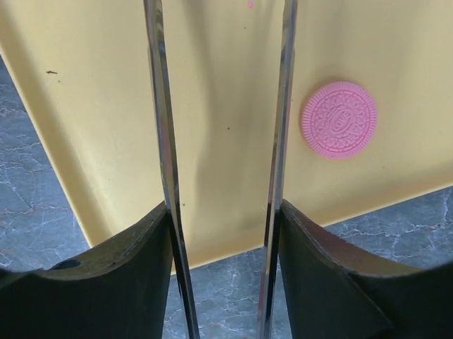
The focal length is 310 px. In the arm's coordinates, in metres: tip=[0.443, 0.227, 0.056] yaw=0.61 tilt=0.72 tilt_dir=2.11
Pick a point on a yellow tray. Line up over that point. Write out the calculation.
Yellow tray: at (436, 53)
Spot straight below the gripper: (222, 189)
Error right in the picture ≈ 0.125 m
Error up in the picture ≈ 0.079 m
Picture right, in the arm's axes = (cos(yaw), sin(yaw)) = (cos(0.61), sin(0.61)) = (0.820, 0.573)
Picture up, in the arm's axes = (-sin(yaw), cos(yaw)) = (-0.573, 0.820)
Move = error right × picture right + error up × picture up = 0.125 × (0.820, 0.573) + 0.079 × (-0.573, 0.820) = (0.057, 0.136) m
Goal = tip + move = (0.443, 0.227) + (0.057, 0.136) = (0.500, 0.363) m
Length of the move = √(0.057² + 0.136²) = 0.147 m
Already lined up (within 0.02 m)? 0.147 ≥ 0.02, so no
